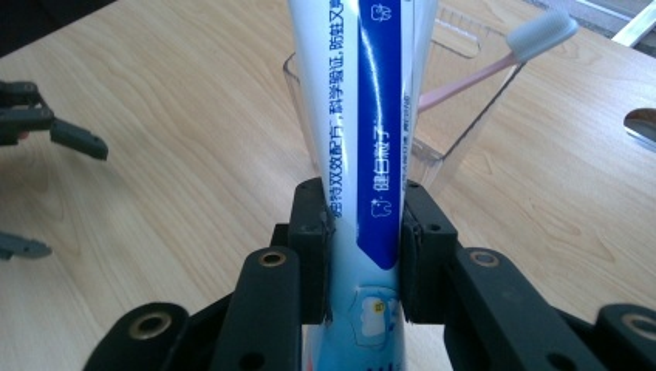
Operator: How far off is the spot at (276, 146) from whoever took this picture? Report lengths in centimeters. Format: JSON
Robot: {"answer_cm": 30.2}
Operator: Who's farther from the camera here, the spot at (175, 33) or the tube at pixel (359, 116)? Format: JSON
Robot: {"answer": "spot at (175, 33)"}
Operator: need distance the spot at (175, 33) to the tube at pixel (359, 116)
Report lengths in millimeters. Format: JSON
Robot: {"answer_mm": 399}
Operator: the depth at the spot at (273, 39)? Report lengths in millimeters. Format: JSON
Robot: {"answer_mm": 374}
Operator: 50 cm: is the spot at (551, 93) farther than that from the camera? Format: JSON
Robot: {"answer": false}
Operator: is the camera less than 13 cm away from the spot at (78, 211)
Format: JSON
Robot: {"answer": false}
